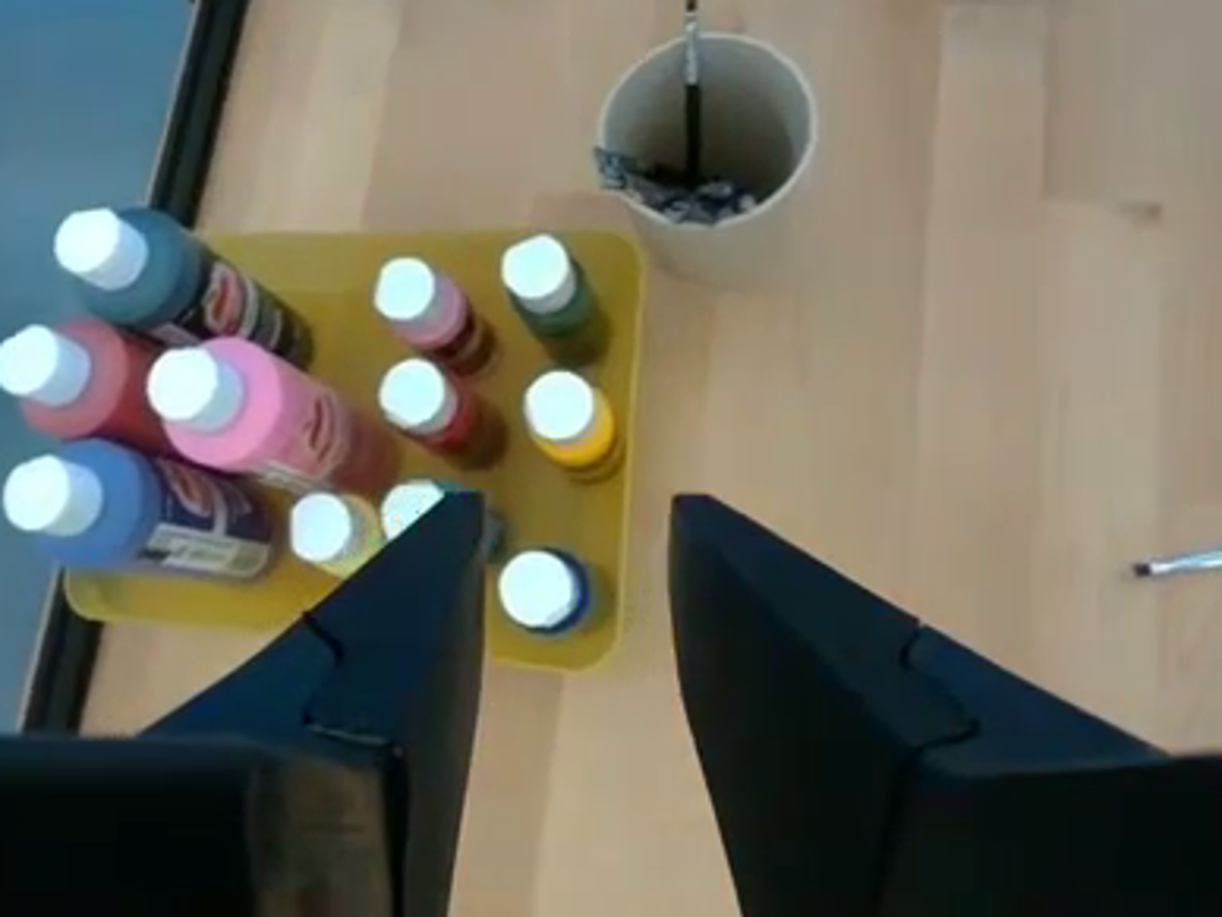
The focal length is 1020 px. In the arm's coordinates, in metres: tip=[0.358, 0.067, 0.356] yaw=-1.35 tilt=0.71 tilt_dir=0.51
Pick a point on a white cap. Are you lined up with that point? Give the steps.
White cap: pixel (39, 360)
Spot straight below the gripper: (710, 665)
Gap right in the picture ≈ -0.231 m
Gap up in the picture ≈ 0.105 m
Picture right, in the arm's axes = (cos(yaw), sin(yaw)) = (cos(-1.35), sin(-1.35)) = (0.219, -0.976)
Picture up, in the arm's axes = (-sin(yaw), cos(yaw)) = (0.976, 0.219)
Move = gap right × picture right + gap up × picture up = -0.231 × (0.219, -0.976) + 0.105 × (0.976, 0.219) = (0.052, 0.248) m
Target = tip + move = (0.358, 0.067) + (0.052, 0.248) = (0.410, 0.315) m
Distance to move = √(0.052² + 0.248²) = 0.253 m
Lined up (within 0.02 m)? 0.253 ≥ 0.02, so no
